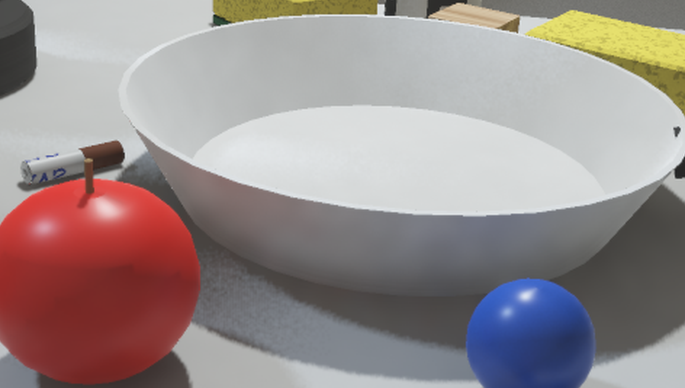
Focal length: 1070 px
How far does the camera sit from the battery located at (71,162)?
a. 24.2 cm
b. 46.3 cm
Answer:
b
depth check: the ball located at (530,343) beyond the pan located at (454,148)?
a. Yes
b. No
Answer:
b
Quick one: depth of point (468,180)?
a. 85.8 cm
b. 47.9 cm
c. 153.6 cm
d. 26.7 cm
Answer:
b
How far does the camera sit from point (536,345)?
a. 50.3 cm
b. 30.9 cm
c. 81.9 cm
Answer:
b
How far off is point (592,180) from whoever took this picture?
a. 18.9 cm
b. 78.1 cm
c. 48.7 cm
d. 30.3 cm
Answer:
c
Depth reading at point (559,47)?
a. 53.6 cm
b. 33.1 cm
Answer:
a
